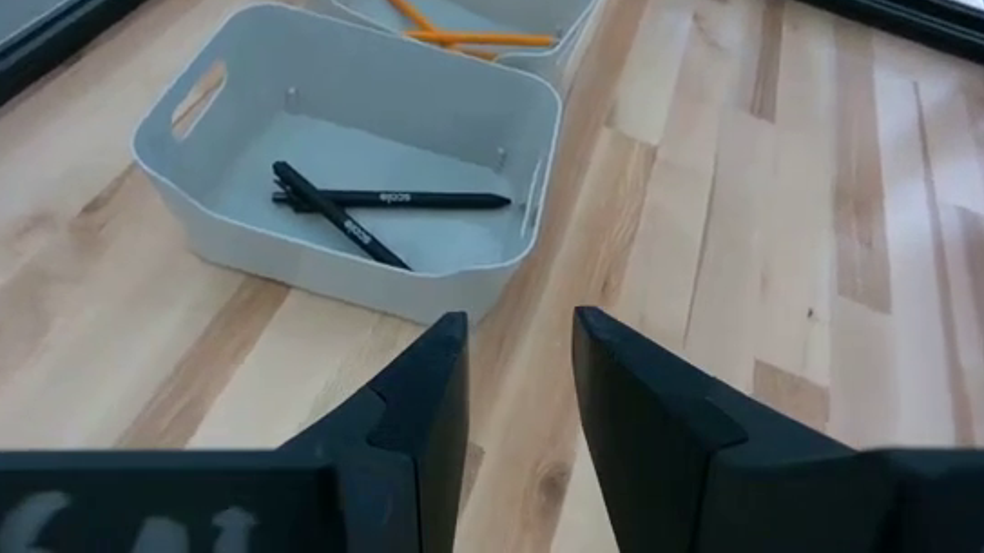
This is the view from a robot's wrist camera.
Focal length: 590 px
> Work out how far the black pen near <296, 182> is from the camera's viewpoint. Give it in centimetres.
34.4
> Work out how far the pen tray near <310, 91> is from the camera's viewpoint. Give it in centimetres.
38.1
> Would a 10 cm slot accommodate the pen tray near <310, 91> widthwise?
nope
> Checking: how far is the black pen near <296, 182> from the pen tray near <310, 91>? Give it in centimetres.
7.3
